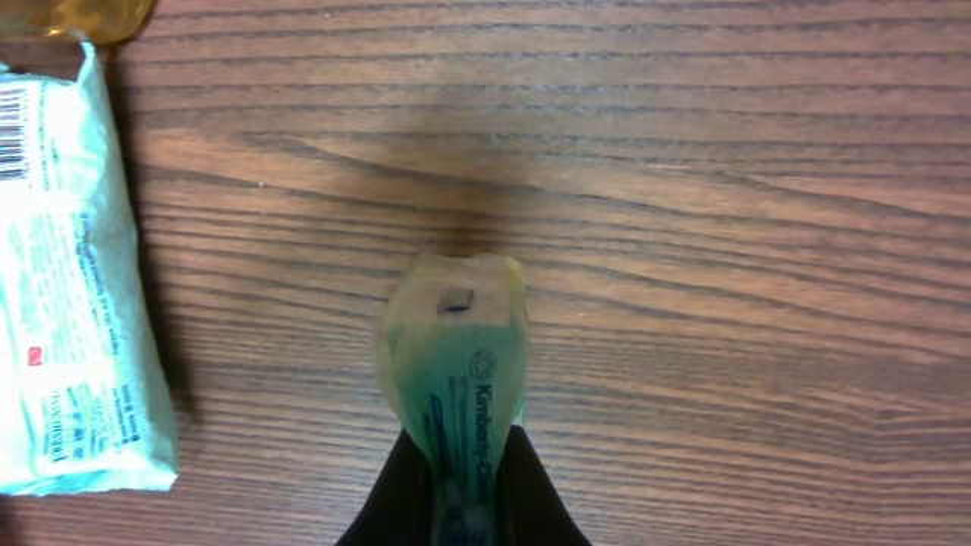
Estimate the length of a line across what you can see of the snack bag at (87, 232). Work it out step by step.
True size ≈ 12.5 cm
Endpoints: (87, 44), (87, 490)
Apparent size = 490 - 44 = 446 px
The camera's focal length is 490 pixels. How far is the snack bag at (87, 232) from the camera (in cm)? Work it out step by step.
Depth = focal length · true size / apparent size = 490 · 12.5 / 446 = 13.7 cm
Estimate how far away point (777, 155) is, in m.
0.148
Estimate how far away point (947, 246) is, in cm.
15.3
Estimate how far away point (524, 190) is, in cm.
15.1
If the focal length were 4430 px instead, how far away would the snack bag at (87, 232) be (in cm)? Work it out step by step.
Depth = focal length · true size / apparent size = 4430 · 12.5 / 446 = 124.2 cm
